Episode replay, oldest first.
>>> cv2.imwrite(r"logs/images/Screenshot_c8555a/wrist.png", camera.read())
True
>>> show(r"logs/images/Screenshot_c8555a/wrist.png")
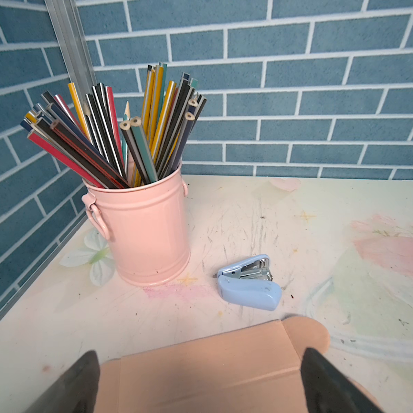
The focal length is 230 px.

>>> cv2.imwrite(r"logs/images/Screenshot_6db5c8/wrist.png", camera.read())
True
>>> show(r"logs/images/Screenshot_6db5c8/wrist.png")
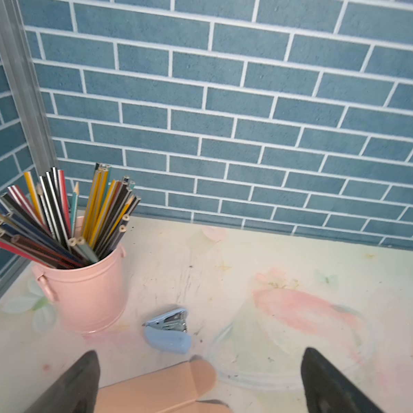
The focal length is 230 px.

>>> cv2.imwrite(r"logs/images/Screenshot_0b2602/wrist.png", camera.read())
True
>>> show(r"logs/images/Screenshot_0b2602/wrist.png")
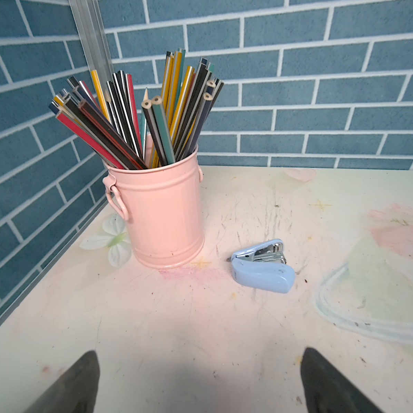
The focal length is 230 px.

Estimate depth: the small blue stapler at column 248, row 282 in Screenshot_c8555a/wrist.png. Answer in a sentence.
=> The depth of the small blue stapler at column 248, row 282 in Screenshot_c8555a/wrist.png is 0.225 m.
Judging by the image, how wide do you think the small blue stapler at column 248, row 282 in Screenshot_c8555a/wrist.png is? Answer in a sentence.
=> Measured across, the small blue stapler at column 248, row 282 in Screenshot_c8555a/wrist.png comes to 0.052 m.
